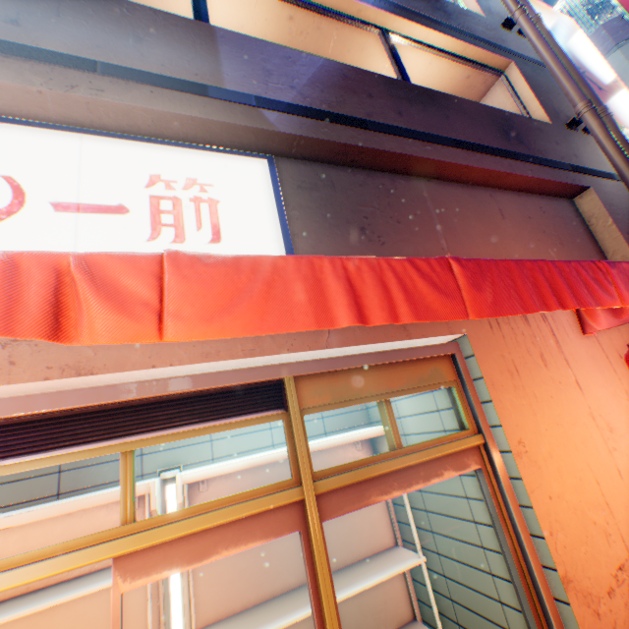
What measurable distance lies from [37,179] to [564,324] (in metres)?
4.83

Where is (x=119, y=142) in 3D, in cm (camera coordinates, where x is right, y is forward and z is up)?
(-159, 256, 140)

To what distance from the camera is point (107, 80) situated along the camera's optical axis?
247cm

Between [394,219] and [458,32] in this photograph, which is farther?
[458,32]

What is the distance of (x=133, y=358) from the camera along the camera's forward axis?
1.78 m

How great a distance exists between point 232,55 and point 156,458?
13.6 ft

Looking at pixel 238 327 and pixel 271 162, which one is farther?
pixel 271 162

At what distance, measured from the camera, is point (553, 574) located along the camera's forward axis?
2199 millimetres

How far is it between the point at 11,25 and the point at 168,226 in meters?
1.88

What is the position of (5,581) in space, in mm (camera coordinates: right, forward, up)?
(-1368, 1392, -1181)

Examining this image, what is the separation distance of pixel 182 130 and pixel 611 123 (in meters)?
7.08

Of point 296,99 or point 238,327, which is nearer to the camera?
point 238,327

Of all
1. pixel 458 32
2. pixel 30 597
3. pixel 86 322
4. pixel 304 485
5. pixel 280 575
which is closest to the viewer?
pixel 86 322

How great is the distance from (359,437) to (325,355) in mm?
1536

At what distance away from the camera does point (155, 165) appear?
2.59 metres

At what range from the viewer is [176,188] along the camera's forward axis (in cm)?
257

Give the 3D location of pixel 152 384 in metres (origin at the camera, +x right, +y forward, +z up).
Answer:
(-0.96, 1.86, -0.42)

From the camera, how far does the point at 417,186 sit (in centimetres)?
384

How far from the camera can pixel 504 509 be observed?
2.43 metres

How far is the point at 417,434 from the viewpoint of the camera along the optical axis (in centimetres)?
342

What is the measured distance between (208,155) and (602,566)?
4.53 meters

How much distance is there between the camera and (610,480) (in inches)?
106

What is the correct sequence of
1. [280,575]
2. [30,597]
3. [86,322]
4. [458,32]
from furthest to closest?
[458,32], [280,575], [30,597], [86,322]
